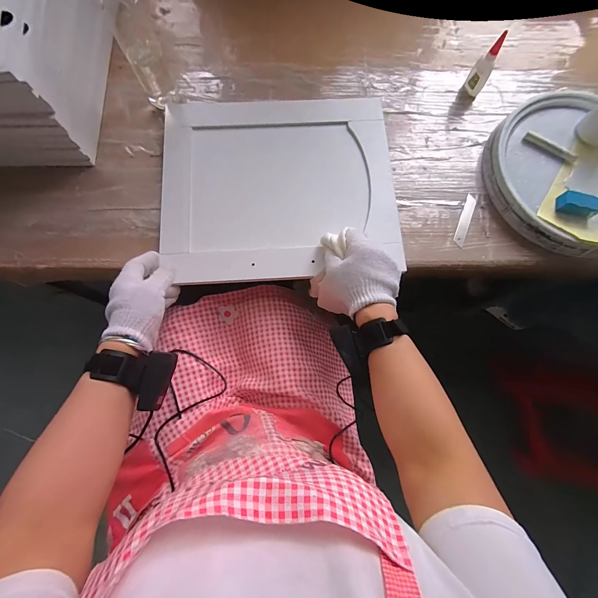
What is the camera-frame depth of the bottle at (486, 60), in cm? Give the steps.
Edge pixels: (505, 29), (468, 95)
Physical size across the line of sight ≈ 13.3 cm
Apparent size = √((505 - 468)² + (95 - 29)²) = 76 px
Focal length ≈ 310 px
Depth = focal length × physical size / apparent size = 310 × 13.3 / 76 = 54.2 cm
